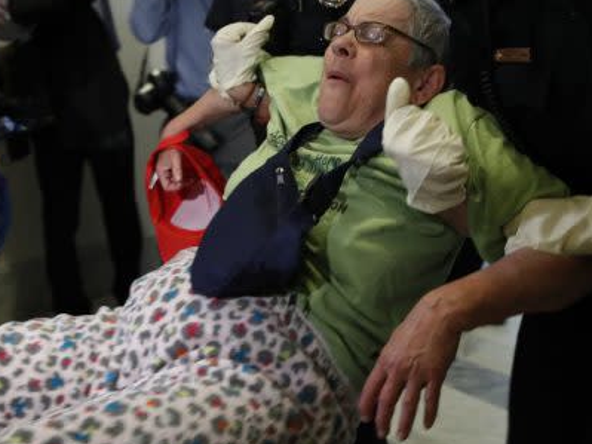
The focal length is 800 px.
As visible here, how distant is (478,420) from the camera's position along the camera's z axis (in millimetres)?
2354

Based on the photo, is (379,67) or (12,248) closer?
(379,67)

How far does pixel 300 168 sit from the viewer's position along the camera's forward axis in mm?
1362

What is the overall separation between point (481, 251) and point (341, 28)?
458mm

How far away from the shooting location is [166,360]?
117cm

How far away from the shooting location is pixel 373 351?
4.05 feet

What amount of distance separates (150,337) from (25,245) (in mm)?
2236

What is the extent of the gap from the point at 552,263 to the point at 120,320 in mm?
680

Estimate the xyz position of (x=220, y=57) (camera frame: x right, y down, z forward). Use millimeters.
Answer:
(-147, -320, 1546)

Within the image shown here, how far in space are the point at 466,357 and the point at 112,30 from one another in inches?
69.0

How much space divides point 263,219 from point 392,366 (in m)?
0.34

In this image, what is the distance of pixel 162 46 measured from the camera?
3601 millimetres

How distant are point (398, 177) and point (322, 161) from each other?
178 millimetres

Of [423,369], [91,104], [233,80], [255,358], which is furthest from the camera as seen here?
[91,104]

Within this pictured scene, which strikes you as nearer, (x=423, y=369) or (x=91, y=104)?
(x=423, y=369)

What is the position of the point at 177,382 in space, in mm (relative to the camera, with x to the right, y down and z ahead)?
(-162, 219, 1092)

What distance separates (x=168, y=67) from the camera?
293 centimetres

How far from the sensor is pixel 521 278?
1.04 m

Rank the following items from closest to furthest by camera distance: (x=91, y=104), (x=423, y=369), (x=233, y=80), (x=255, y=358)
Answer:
1. (x=423, y=369)
2. (x=255, y=358)
3. (x=233, y=80)
4. (x=91, y=104)

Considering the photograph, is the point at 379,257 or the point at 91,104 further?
the point at 91,104

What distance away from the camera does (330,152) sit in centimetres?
134

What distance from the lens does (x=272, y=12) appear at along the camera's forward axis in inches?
65.5

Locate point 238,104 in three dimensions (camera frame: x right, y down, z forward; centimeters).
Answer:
(-11, -23, 156)
